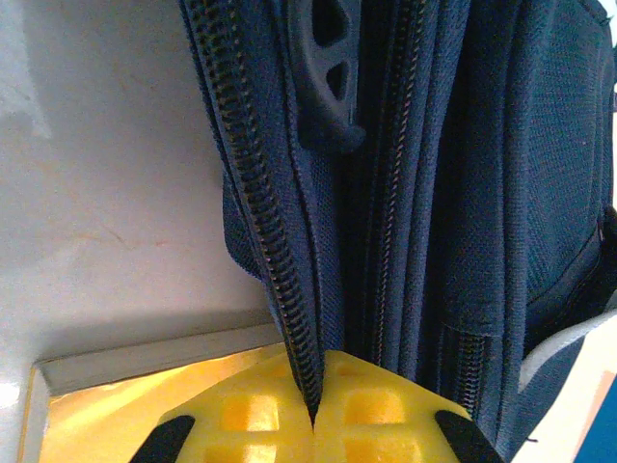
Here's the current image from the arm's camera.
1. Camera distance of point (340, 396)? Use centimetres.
7.0 cm
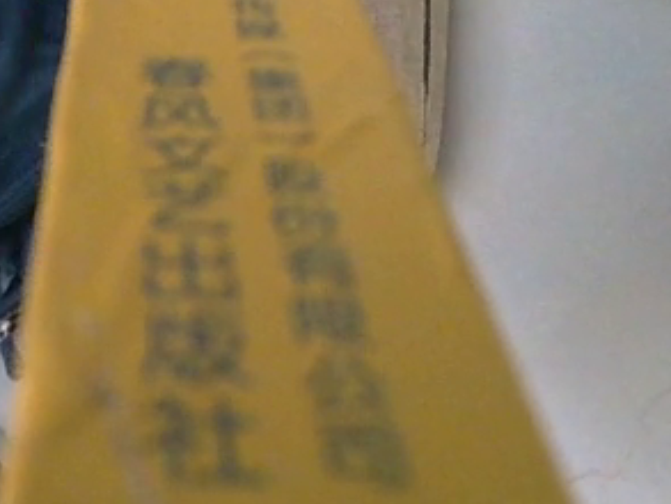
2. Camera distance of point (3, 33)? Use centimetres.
39.4 cm
